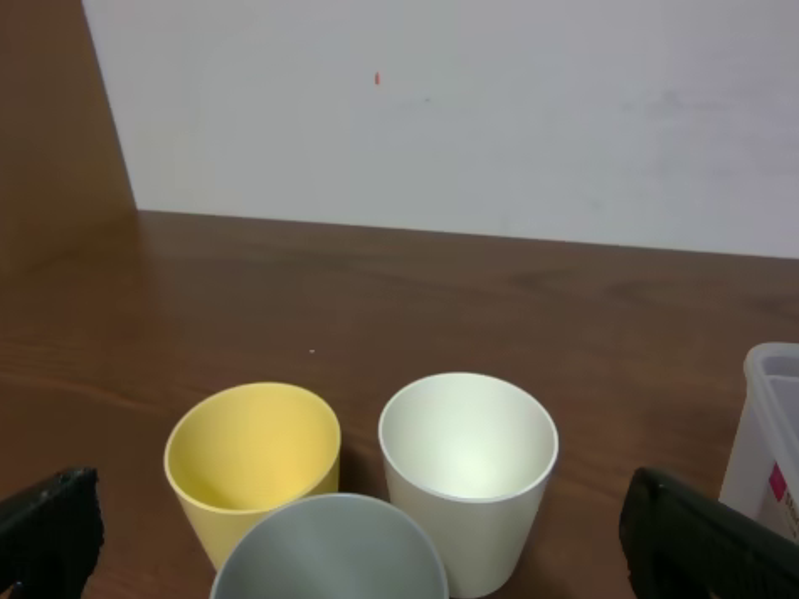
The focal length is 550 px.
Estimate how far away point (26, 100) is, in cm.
60.2
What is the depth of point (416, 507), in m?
0.228
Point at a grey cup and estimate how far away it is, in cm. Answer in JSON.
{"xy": [328, 557], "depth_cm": 22.5}
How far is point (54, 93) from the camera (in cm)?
63.4
